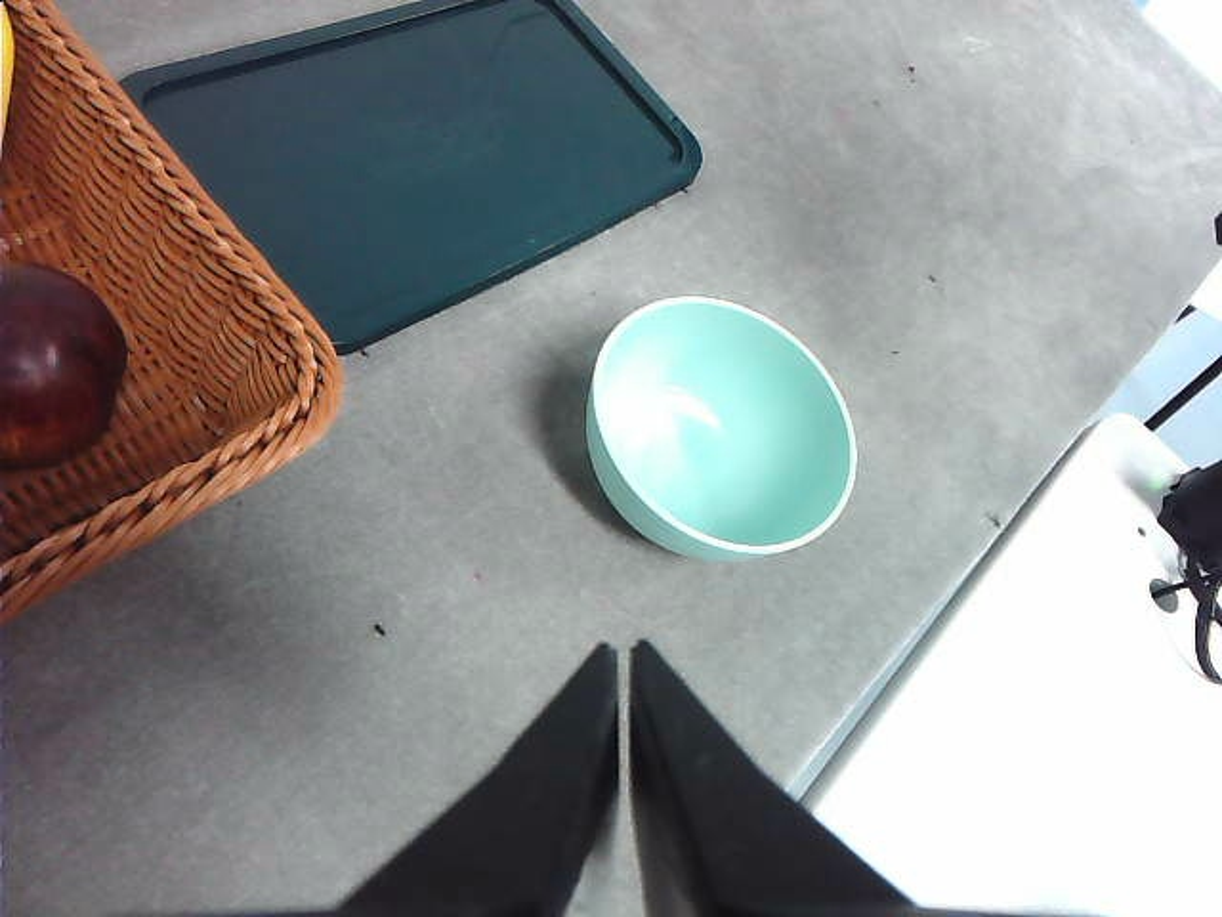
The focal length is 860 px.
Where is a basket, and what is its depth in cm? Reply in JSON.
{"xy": [193, 325], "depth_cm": 32.4}
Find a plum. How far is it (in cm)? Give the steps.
Location: (48, 369)
Opposite edges: (63, 274), (63, 461)
Size in the image = 461 − 274 = 187 px
Real size ≈ 6.0 cm
Depth = focal length × real size ÷ size in the image = 860 × 6.0 ÷ 187 = 27.6 cm
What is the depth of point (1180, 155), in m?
0.728
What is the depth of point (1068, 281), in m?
0.587
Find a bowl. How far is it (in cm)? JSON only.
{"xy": [720, 426], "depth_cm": 42.7}
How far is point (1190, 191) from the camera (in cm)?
70.5
